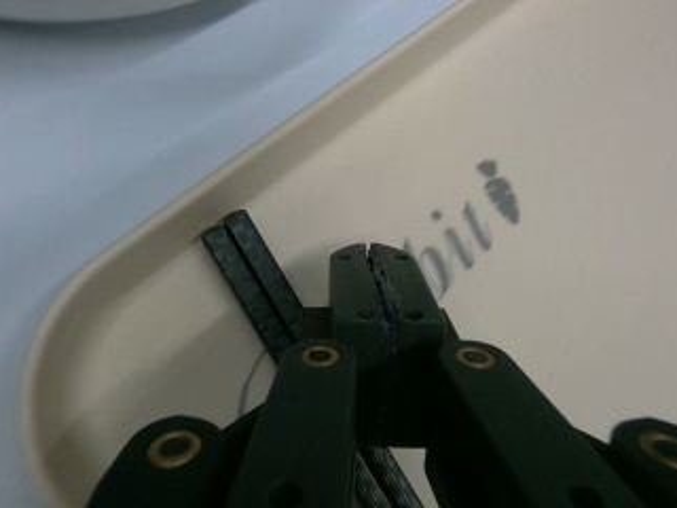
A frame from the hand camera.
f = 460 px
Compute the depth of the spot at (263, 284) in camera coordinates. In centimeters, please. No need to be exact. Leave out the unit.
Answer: 11
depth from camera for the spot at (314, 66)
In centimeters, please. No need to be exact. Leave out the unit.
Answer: 14
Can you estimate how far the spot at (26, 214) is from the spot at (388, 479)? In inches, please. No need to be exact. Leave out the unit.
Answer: 4
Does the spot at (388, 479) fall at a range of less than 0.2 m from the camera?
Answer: Yes
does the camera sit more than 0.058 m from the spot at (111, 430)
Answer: Yes
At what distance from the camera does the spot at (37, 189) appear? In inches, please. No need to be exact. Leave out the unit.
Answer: 4
